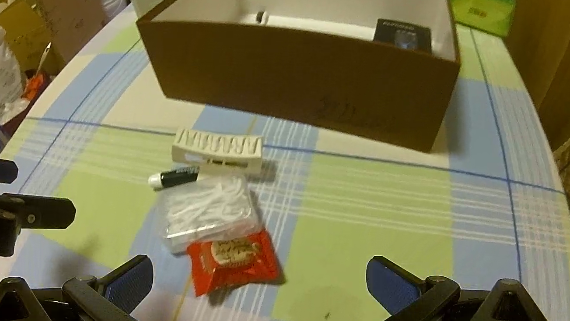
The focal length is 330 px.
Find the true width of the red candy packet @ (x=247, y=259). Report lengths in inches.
1.4 inches
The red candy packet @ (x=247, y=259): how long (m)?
0.068 meters
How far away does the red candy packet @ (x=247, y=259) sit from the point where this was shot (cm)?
25.0 centimeters
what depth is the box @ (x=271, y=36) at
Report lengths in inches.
10.9 inches
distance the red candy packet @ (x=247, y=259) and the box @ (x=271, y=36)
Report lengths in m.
0.195 meters
